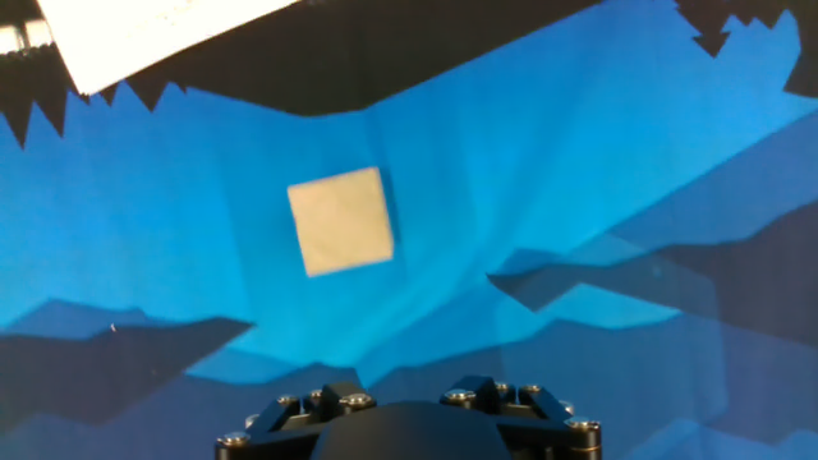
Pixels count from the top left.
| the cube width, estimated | 60 millimeters |
